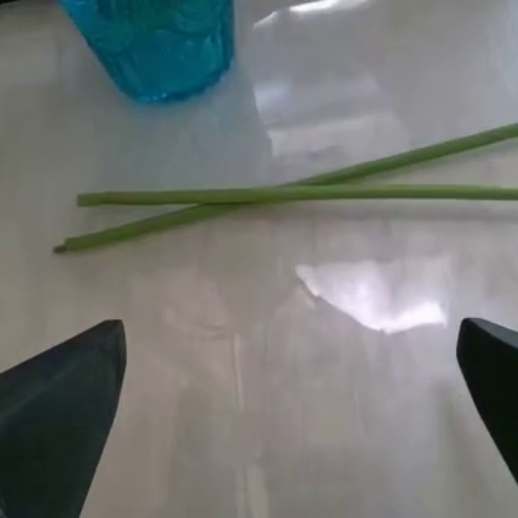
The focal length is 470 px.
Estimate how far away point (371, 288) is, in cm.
13.9
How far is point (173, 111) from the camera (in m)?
0.183
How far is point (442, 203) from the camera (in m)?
0.149
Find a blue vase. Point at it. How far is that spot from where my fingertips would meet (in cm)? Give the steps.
Where the fingertips would meet: pixel (302, 337), depth: about 10.9 cm
Blue vase: pixel (160, 41), depth: about 15.3 cm
Ahead = object depth - fingertip depth = 15.3 - 10.9 = 4.4 cm
Right of the fingertips: about -4.3 cm
Down from the fingertips: about -9.0 cm
Straight-line distance = sqrt(ahead^2 + right^2 + down^2) = sqrt(4.4^2 + (-4.3)^2 + (-9.0)^2) = 10.9 cm
